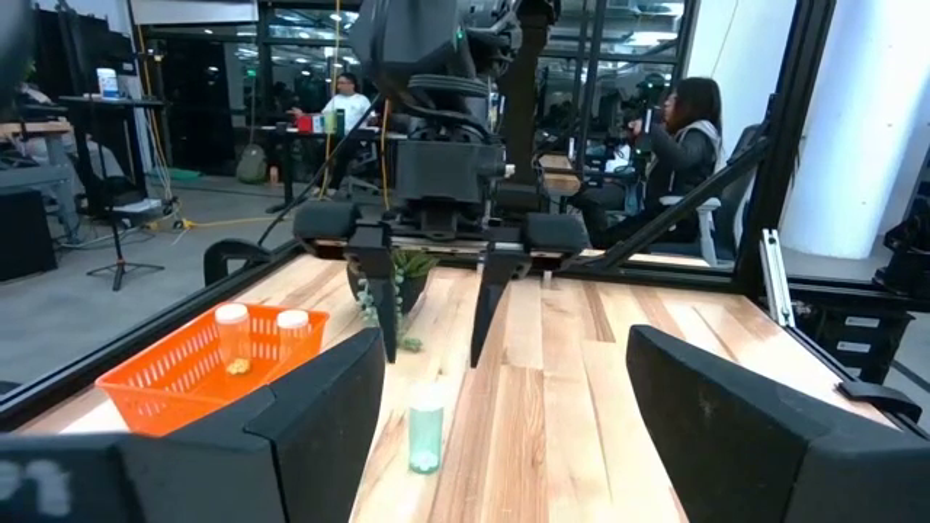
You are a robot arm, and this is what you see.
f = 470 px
The gripper-frame move from the fingertips to the orange basket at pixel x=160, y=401 is 225 mm to the left, 144 mm down and 175 mm forward.
Along where the gripper points, the separation between its tips and the pale pill bottle at pixel x=230, y=317 is 282 mm.
The TCP must translate sideways to align with the white cap at pixel x=292, y=318, by 168 mm to the left.
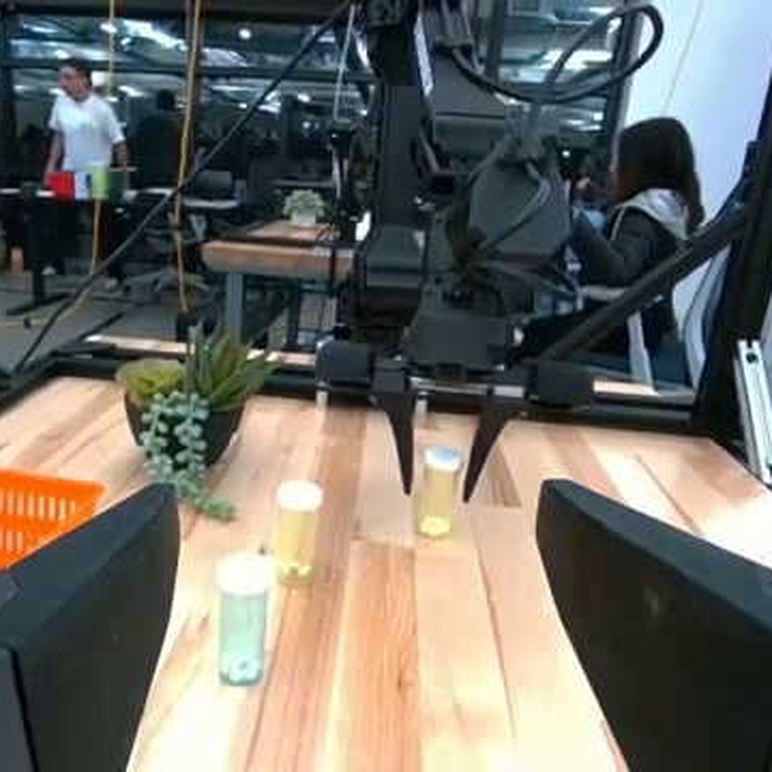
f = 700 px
Along where the gripper points, the separation between its tips and the white cap at pixel x=301, y=494 is 282 mm.
The TCP must translate sideways to align with the white cap at pixel x=301, y=494, by 12 mm to the left.
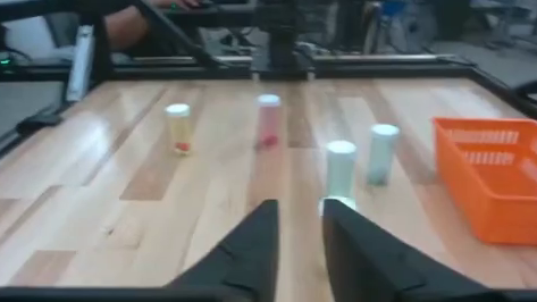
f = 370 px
Along where the gripper points, the separation between its tips and the white cap at pixel x=177, y=109 is 325 mm.
The TCP must translate sideways to align with the white cap at pixel x=177, y=109, by 114 mm to the left.
